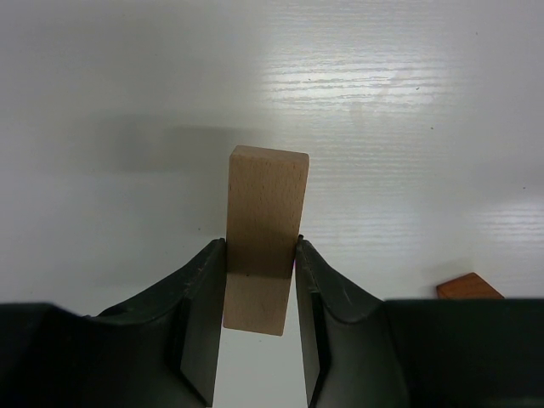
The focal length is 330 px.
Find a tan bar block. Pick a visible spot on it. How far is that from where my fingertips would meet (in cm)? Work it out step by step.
Where the fingertips would meet: pixel (260, 245), depth ≈ 14.9 cm
Tan bar block: pixel (268, 195), depth ≈ 12.9 cm
Ahead = object depth − fingertip depth = 12.9 − 14.9 = -2.0 cm
Right of the fingertips ≈ 0.4 cm
Down from the fingertips ≈ -2.2 cm
Total distance = √(ahead² + right² + down²) = √((-2.0)² + 0.4² + (-2.2)²) = 3.0 cm
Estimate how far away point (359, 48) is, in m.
0.176
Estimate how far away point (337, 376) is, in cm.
6.1
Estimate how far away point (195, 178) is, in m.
0.192
